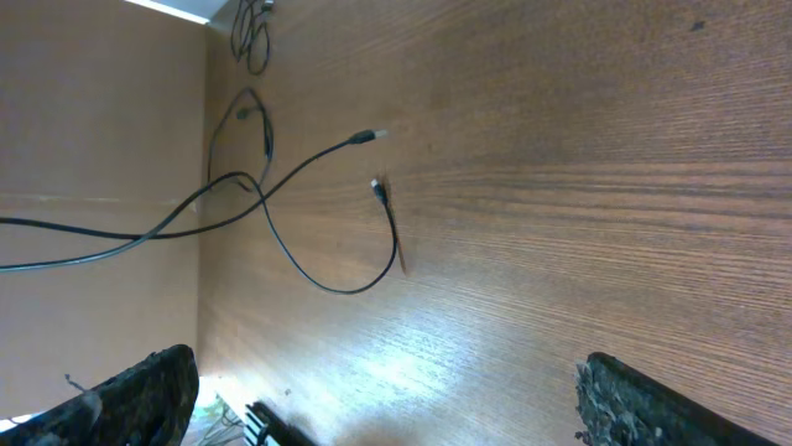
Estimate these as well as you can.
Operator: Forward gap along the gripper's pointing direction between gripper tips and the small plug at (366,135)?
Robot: 0.373 metres
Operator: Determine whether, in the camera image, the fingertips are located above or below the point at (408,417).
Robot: Above
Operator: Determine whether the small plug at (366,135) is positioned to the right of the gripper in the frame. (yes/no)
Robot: No
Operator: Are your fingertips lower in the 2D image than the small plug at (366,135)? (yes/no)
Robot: Yes
